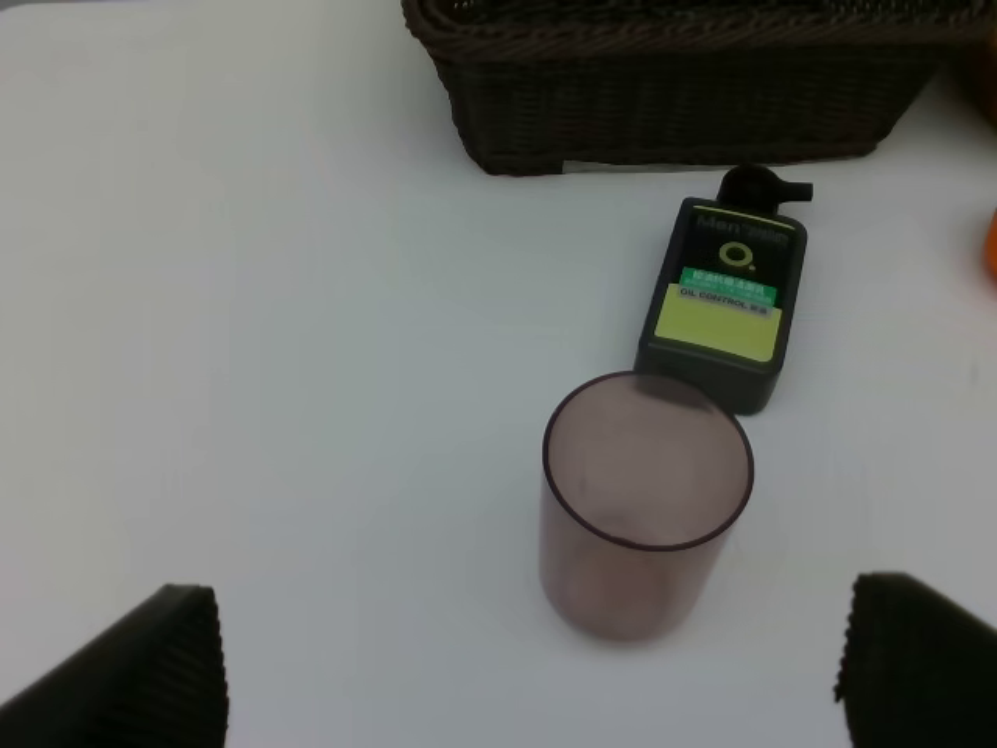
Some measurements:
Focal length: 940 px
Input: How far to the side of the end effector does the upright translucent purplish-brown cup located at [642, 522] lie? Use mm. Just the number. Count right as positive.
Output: +54
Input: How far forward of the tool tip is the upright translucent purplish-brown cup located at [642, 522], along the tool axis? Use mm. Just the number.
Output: 234
